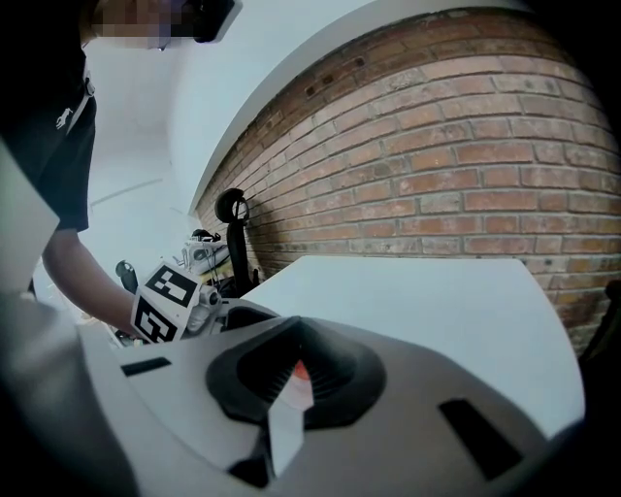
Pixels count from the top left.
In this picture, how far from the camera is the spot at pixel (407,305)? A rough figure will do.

It's roughly 10 inches from the lens.

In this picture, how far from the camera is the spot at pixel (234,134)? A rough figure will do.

It's roughly 22 inches from the lens.

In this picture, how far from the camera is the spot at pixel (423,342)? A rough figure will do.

It's roughly 7 inches from the lens.

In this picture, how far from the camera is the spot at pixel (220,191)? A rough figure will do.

It's roughly 40 inches from the lens.

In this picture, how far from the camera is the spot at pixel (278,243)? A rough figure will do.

It's roughly 31 inches from the lens.

